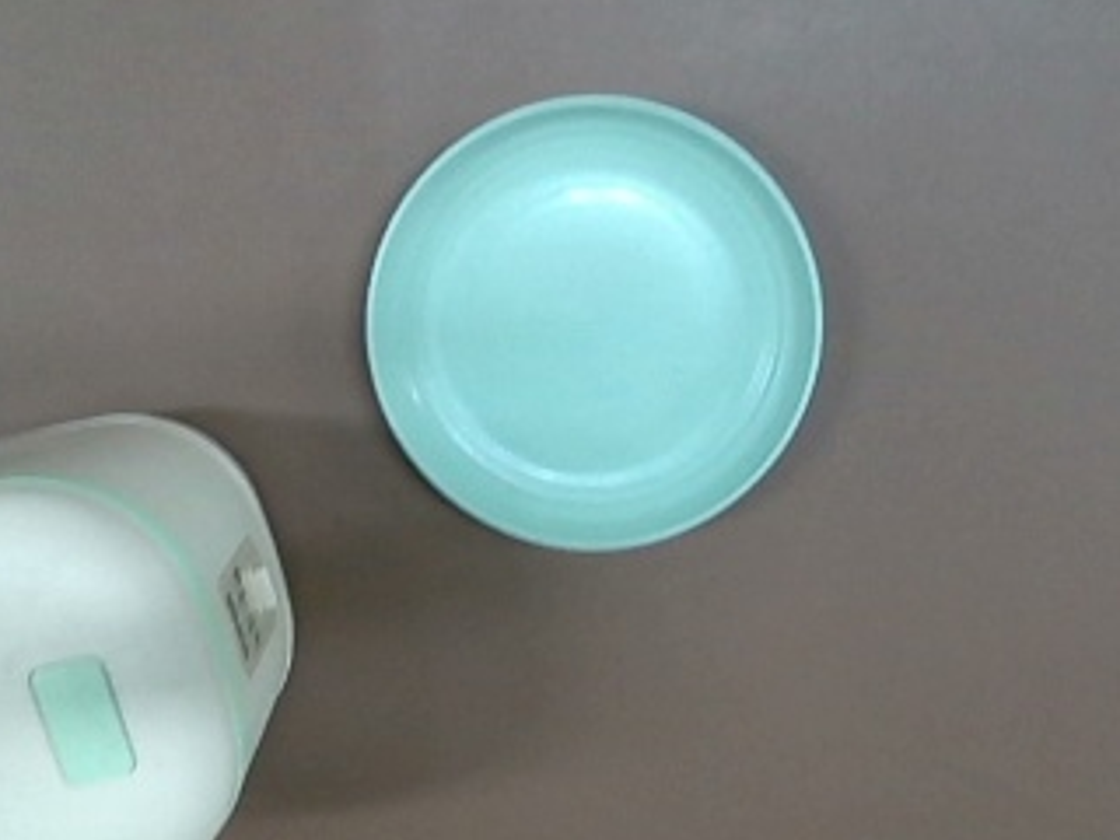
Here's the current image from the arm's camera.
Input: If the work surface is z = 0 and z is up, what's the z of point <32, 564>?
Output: 18.0 cm.
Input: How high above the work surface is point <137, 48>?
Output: 0.0 cm.
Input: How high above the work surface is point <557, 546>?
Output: 2.3 cm.
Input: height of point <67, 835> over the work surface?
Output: 18.4 cm.
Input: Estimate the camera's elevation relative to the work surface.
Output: 61.1 cm.
